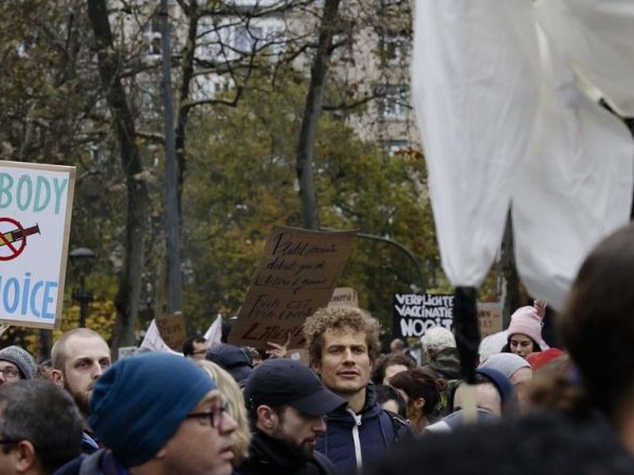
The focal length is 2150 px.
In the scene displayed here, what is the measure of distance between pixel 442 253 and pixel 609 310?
0.50 meters

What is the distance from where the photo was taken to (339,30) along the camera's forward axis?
2812 centimetres

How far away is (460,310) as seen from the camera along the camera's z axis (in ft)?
11.7

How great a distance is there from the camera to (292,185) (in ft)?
193

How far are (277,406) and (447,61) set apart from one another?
4.10m

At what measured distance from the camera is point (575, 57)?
3.46 meters

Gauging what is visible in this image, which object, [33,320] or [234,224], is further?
[234,224]

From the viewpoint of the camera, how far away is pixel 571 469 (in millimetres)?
2262

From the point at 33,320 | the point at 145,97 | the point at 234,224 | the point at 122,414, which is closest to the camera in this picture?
the point at 122,414

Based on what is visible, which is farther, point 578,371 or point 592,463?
point 578,371

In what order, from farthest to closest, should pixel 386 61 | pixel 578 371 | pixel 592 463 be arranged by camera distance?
pixel 386 61
pixel 578 371
pixel 592 463

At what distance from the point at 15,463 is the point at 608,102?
3.36m

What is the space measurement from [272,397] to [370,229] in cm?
4973

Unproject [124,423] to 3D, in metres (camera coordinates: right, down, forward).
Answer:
(-0.46, 0.44, 5.13)

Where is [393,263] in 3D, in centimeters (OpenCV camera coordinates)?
(202, 70, 5698)

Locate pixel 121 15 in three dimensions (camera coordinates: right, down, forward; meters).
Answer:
(-2.82, -3.20, 31.05)

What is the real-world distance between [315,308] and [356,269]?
40984 millimetres

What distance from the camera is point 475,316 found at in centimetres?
358

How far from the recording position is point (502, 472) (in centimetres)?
222

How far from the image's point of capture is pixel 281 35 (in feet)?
100

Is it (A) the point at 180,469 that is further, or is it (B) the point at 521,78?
(A) the point at 180,469

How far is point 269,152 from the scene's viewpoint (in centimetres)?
6048

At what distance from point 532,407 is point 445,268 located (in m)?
0.51
